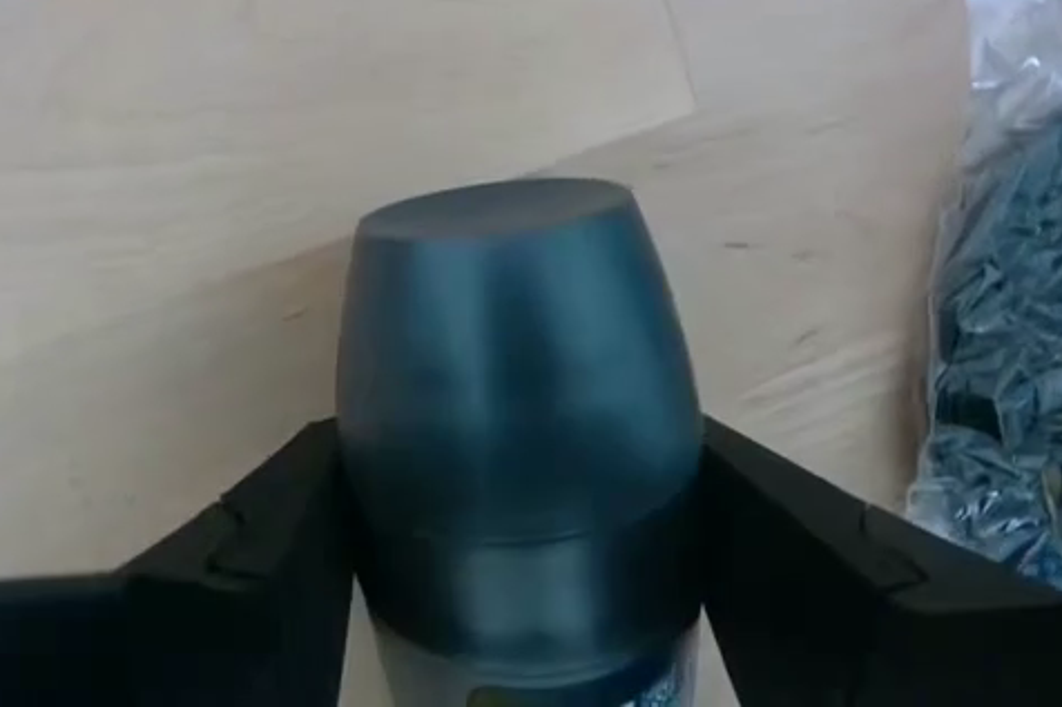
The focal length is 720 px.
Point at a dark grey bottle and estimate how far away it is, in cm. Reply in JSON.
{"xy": [520, 418], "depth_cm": 7.4}
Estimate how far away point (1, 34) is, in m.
0.08
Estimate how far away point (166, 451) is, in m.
0.09
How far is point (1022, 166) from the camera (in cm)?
9.7
